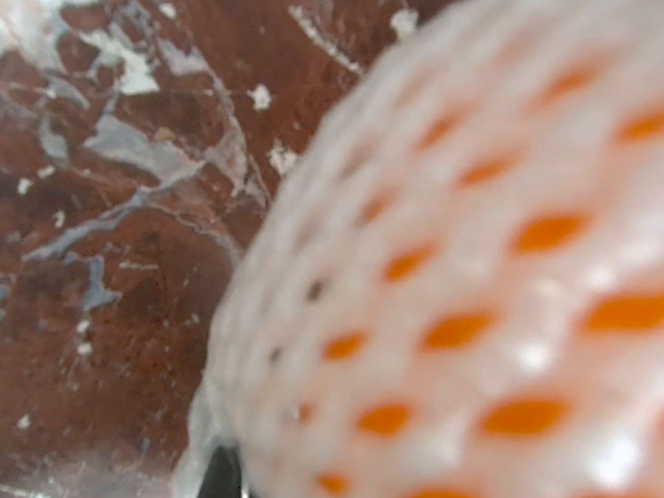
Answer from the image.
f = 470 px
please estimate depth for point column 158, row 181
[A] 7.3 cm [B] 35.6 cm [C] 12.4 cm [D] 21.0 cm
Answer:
A
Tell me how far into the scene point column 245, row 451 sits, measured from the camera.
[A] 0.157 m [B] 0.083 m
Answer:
B
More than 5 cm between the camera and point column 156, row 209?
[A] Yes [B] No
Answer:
A
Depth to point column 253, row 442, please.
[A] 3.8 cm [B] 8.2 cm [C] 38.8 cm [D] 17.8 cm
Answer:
B
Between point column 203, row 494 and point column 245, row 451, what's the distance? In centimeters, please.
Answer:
1.0 cm
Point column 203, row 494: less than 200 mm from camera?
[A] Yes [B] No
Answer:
A
